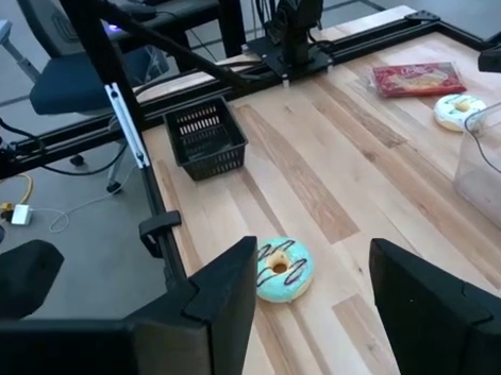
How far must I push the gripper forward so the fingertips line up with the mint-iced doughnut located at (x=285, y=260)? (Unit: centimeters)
Roughly 26.5cm ahead of the tips.

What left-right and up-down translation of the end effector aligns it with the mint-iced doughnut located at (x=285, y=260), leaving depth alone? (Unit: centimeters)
0.8cm left and 16.6cm down, then it's aligned.

